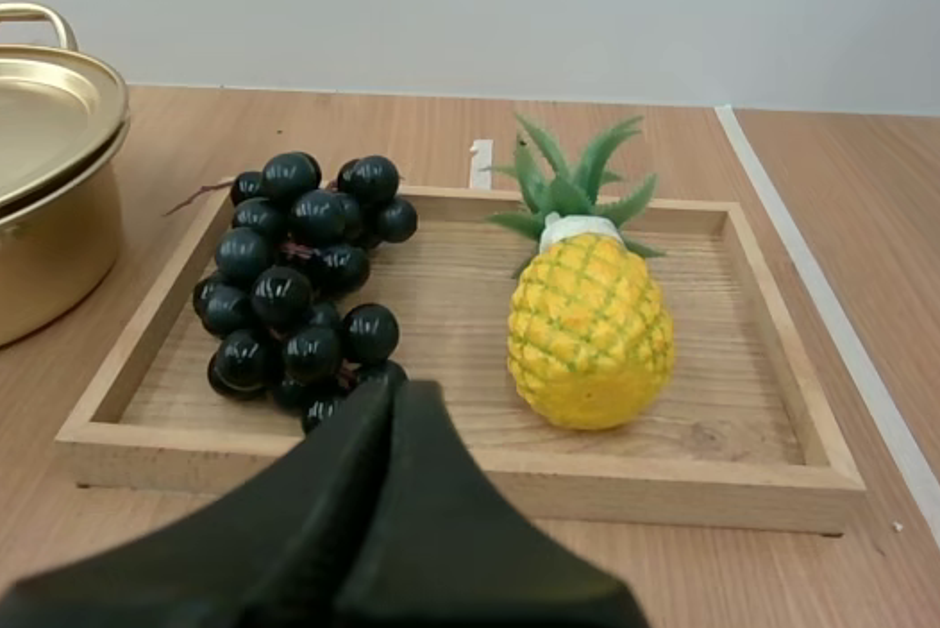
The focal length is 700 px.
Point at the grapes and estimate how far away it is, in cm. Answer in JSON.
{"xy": [304, 278], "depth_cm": 24.5}
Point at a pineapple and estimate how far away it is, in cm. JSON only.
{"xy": [590, 331], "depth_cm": 22.0}
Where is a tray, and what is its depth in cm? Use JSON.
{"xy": [456, 322], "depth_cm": 29.7}
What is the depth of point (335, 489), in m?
0.073
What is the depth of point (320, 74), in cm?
48.4
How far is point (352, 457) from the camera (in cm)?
8.2
